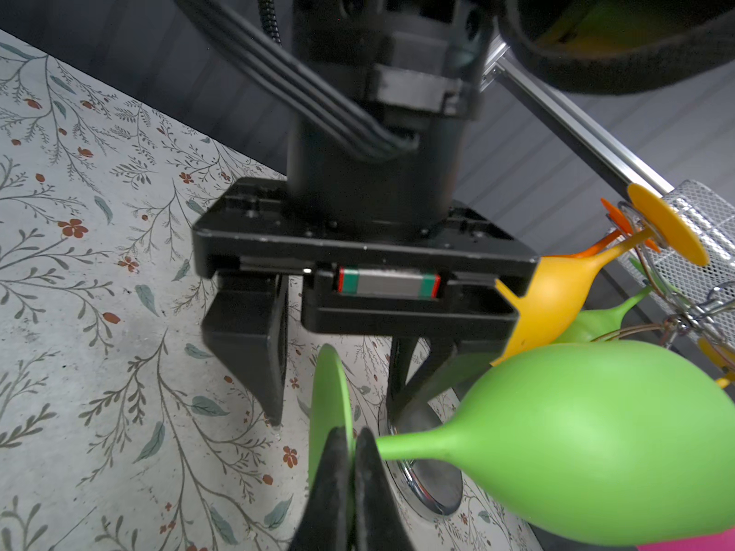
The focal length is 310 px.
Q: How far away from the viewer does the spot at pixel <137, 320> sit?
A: 23.9 centimeters.
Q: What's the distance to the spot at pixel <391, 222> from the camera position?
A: 8.4 centimeters.
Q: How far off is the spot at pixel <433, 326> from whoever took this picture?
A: 9.5 centimeters.
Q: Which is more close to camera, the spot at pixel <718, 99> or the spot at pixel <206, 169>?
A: The spot at pixel <206, 169>.
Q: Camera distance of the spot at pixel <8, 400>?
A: 16.2 centimeters.
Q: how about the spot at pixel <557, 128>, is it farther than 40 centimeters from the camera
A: Yes.
